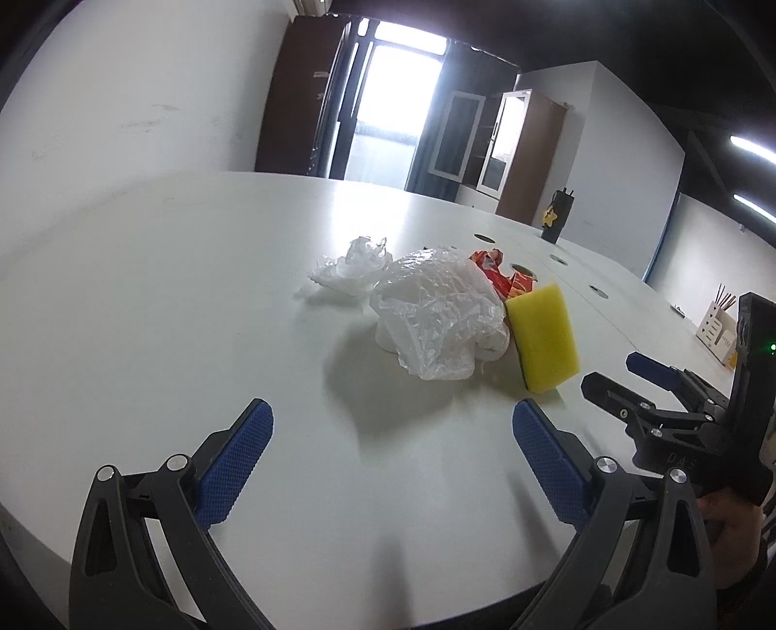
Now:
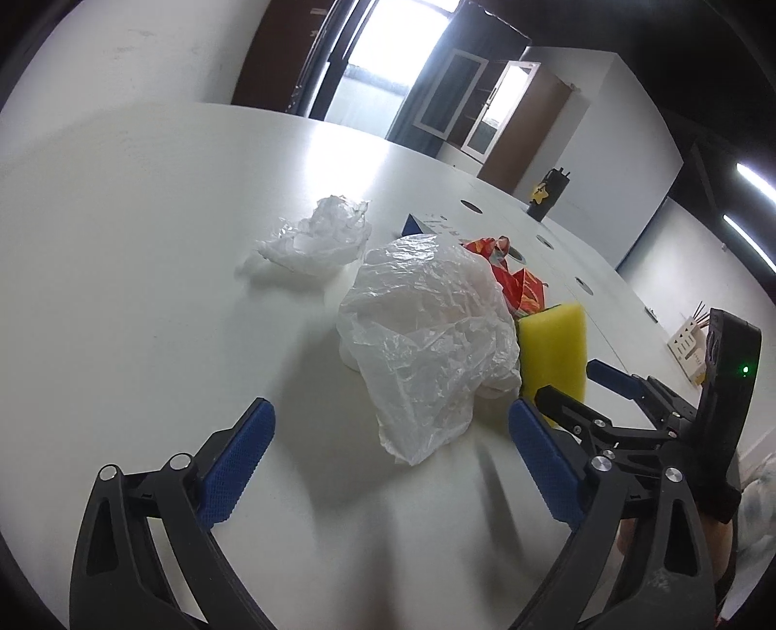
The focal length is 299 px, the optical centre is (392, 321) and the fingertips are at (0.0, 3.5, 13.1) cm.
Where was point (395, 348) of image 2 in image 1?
[405, 308]
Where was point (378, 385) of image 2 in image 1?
[396, 331]
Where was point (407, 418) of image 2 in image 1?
[416, 350]
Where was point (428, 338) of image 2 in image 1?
[425, 302]
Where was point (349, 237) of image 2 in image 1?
[376, 264]
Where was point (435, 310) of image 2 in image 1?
[430, 288]
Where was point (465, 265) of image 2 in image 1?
[451, 261]
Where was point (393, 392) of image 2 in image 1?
[405, 333]
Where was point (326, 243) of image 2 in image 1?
[360, 268]
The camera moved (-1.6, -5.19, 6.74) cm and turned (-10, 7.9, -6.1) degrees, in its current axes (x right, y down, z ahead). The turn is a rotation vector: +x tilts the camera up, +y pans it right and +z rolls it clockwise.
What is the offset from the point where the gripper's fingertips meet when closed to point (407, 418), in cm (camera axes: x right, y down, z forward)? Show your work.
Match in image 1: (416, 350)
Lens distortion: small
With the camera's turn undone = (416, 350) rotated by (10, -7.9, 6.1) degrees = (374, 298)
Parallax in y = 298 - 418 = -120 px
Pixels from centre = 298 - 321 = -23 px
Depth = (focal length × move down - pixels from centre × move ahead) / parallax = (299 × (-5.19) - (-23) × 6.74) / (-120) = (-1551.81 - (-155.02)) / (-120) = -1396.79 / (-120) = 11.6 cm
Right of the camera = (x - centre x) × depth / focal length = (407 - 392) × 11.6 / 299 = 0.6 cm
Down from the camera = (y - centre y) × depth / focal length = (418 - 321) × 11.6 / 299 = 3.8 cm
Offset = (right, down, depth) - fingertips = (0.6, 3.8, 11.6) - (0.0, 3.5, 13.1) = (0.6, 0.3, -1.5) cm
Would the fingertips close on that exact spot? yes
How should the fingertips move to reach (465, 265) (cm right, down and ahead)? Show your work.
Match in image 1: (451, 261)
Lens distortion: small
With the camera's turn undone = (451, 261) rotated by (10, -7.9, 6.1) degrees = (420, 211)
Parallax in y = 211 - 265 = -54 px
Pixels from centre = 211 - 321 = -110 px
Depth = (focal length × move down - pixels from centre × move ahead) / parallax = (299 × (-5.19) - (-110) × 6.74) / (-54) = (-1551.81 - (-741.4)) / (-54) = -810.41 / (-54) = 15.0 cm
Right of the camera ≈ 3.8 cm
Down from the camera ≈ -2.9 cm
Offset = (right, down, depth) - fingertips = (3.8, -2.9, 15.0) - (0.0, 3.5, 13.1) = (3.8, -6.4, 1.9) cm
Would the fingertips close on that exact spot? no
